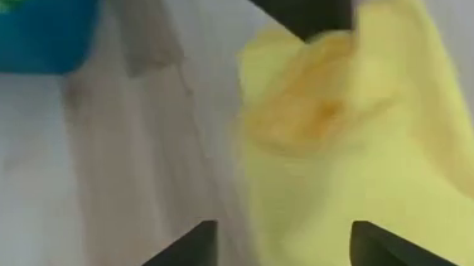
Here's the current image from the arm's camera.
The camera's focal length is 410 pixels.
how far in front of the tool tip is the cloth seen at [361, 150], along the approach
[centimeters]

About 8.9 centimeters along the axis.

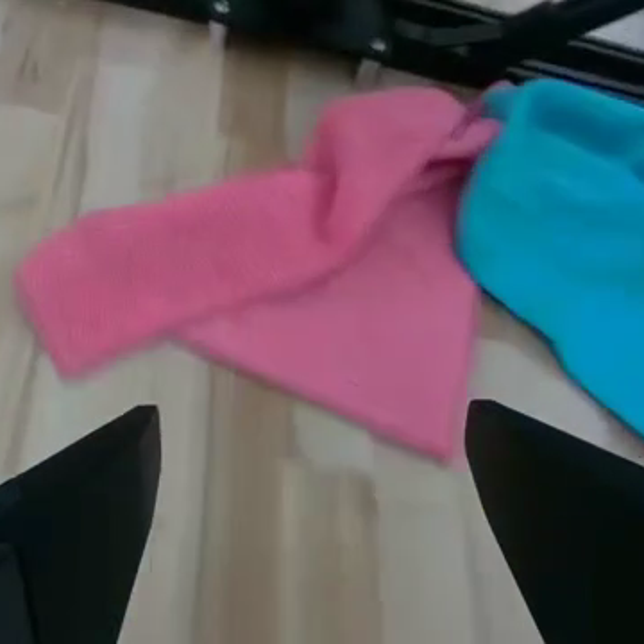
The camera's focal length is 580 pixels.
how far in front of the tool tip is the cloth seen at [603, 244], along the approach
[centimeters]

About 23.3 centimeters along the axis.

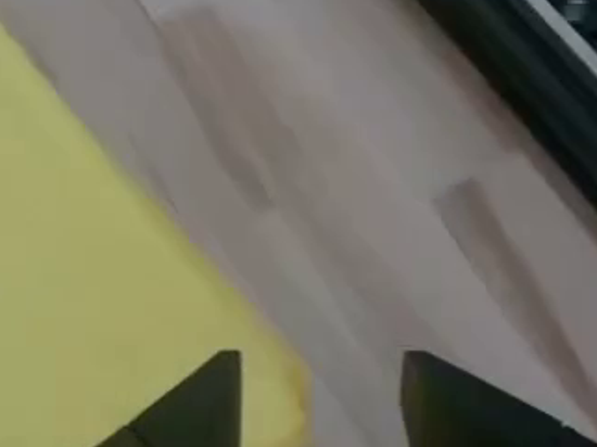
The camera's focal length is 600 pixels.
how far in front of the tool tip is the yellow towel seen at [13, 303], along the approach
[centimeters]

About 8.2 centimeters along the axis.

